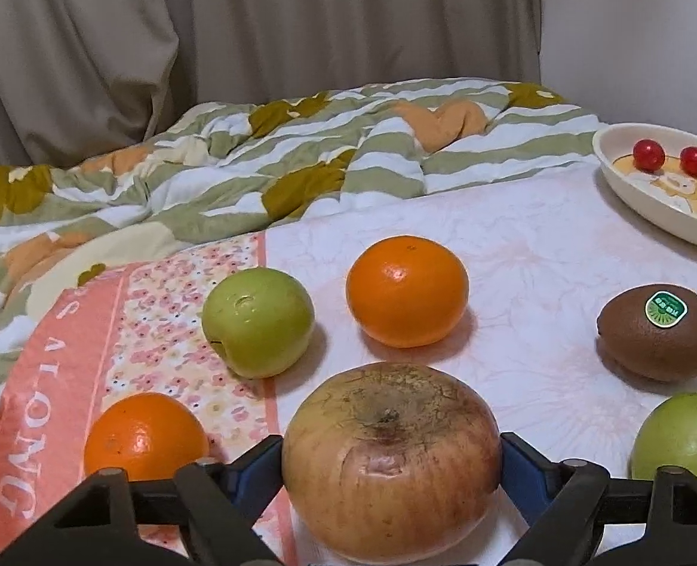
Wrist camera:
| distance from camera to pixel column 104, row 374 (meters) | 0.241 |
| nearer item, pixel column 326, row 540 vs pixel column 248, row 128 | pixel column 326, row 540 |
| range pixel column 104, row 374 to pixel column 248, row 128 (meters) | 0.910 |
